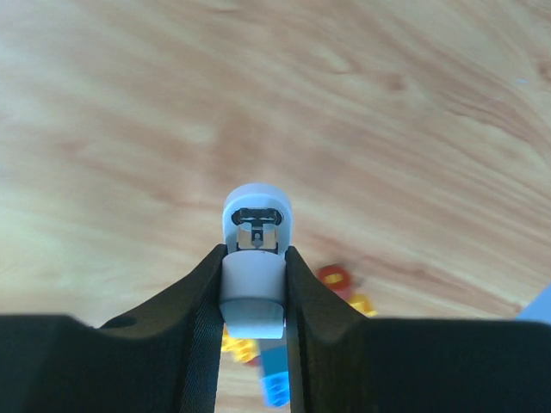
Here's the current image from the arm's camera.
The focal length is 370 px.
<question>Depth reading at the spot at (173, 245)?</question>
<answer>About 24.0 cm.</answer>
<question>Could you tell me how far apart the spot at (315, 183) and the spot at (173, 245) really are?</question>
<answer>About 10.0 cm.</answer>
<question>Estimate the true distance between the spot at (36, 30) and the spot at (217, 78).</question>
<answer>About 8.4 cm.</answer>
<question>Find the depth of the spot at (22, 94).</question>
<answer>About 17.7 cm.</answer>
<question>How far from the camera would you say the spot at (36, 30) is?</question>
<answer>About 16.4 cm.</answer>
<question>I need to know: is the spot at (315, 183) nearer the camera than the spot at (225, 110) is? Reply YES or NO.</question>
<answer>NO.</answer>
